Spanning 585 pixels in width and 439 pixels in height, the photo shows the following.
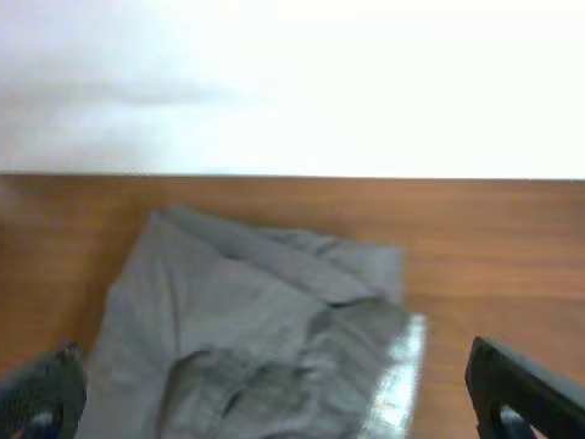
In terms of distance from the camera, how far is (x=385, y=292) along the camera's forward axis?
35.3 centimetres

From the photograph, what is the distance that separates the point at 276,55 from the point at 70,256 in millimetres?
320

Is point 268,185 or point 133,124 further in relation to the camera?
point 268,185

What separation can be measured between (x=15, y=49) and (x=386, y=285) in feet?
1.318

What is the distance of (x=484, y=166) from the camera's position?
1.548 feet

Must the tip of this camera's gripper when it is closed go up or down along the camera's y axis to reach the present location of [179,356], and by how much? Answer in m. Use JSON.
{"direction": "down", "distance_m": 0.082}

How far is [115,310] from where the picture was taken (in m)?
0.336

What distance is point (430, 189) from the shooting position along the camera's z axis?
0.481m

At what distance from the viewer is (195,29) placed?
0.331 meters

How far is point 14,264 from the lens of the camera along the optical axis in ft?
1.447

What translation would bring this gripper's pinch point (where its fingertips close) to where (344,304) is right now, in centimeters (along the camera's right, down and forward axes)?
(4.8, 3.8, 24.4)

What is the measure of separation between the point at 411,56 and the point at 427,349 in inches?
10.72

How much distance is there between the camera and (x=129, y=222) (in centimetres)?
46.6

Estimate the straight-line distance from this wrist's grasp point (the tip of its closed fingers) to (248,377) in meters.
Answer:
0.245

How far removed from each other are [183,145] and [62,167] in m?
0.179

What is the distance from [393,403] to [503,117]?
29.6 cm

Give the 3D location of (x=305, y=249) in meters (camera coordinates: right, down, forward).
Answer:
(0.012, 0.028, 0.372)

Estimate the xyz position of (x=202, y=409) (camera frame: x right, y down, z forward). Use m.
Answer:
(-0.069, 0.146, 0.301)

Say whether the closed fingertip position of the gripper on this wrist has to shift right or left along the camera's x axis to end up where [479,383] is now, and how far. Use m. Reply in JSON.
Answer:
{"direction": "right", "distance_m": 0.047}

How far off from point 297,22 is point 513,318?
1.141ft

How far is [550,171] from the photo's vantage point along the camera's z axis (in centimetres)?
47.5

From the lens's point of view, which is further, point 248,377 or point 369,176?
point 369,176

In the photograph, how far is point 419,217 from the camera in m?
0.462

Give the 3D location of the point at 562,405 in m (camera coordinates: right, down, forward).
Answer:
(0.044, 0.031, 0.066)

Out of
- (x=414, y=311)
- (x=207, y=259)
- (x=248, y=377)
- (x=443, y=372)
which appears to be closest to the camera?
(x=248, y=377)

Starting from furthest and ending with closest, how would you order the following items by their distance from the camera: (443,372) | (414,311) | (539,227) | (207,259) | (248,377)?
(539,227) → (414,311) → (443,372) → (207,259) → (248,377)
